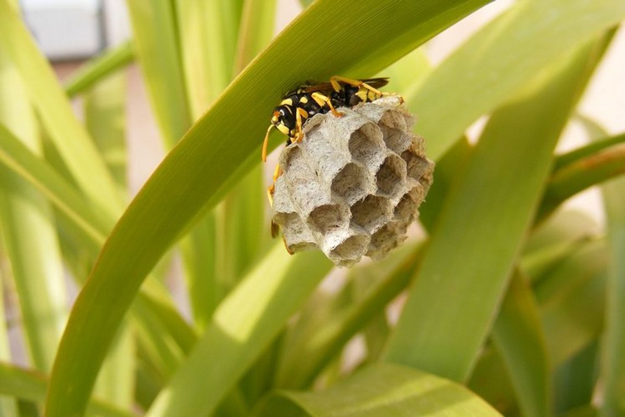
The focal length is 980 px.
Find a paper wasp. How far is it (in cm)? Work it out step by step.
Pixel: (318, 104)
Endpoints: (263, 142), (387, 78)
Size in the image = √((387 − 263)² + (142 − 78)²) = 140 px
Actual size ≈ 1.9 cm
Distance from the camera = focal length × actual size / size in the image = 980 × 1.9 / 140 = 13.3 cm
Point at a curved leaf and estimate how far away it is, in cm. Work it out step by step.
Pixel: (486, 227)
Endpoints: (420, 367), (593, 41)
Size in the image = √((593 − 420)² + (367 − 41)²) = 369 px
Actual size ≈ 7.1 cm
Distance from the camera = focal length × actual size / size in the image = 980 × 7.1 / 369 = 18.9 cm
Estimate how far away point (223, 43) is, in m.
0.216
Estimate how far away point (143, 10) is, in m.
0.229
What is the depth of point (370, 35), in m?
0.127
